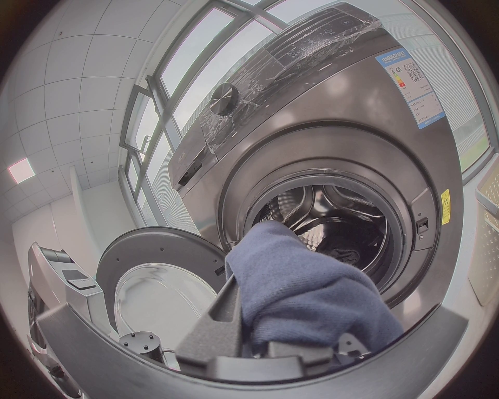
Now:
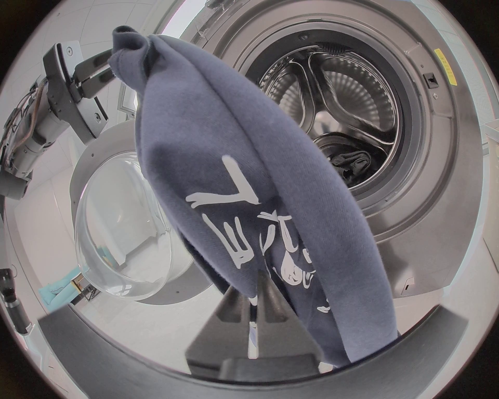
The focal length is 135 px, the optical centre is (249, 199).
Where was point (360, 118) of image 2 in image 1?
[355, 199]
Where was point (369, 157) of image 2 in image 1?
[358, 255]
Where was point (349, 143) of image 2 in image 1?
[343, 220]
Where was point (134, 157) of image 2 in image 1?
[163, 270]
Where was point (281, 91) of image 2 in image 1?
hidden
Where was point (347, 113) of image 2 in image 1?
[343, 196]
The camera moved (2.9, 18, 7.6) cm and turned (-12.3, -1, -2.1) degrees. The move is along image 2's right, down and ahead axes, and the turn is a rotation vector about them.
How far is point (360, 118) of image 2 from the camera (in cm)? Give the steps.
In image 1: (355, 199)
Lens distortion: too large to triangulate
Estimated depth ≈ 30.1 cm
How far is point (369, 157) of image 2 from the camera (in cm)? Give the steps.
In image 1: (358, 255)
Lens distortion: too large to triangulate
Estimated depth ≈ 21.1 cm
